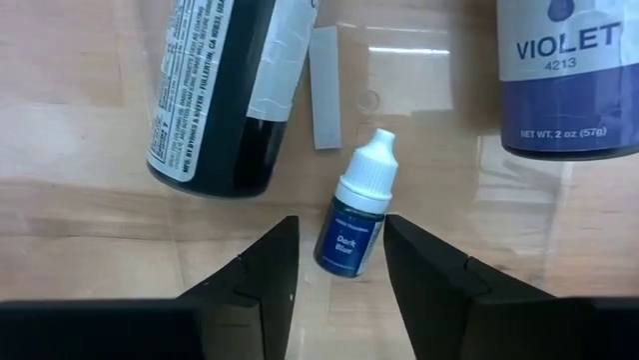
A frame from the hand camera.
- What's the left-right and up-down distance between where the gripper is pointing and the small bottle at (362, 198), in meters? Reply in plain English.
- 0.003 m right and 0.016 m up should do it.
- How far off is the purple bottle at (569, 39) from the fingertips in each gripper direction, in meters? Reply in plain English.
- Should be 0.050 m right, 0.060 m up and 0.011 m back.
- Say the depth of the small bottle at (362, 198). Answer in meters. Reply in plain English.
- Around 0.096 m.
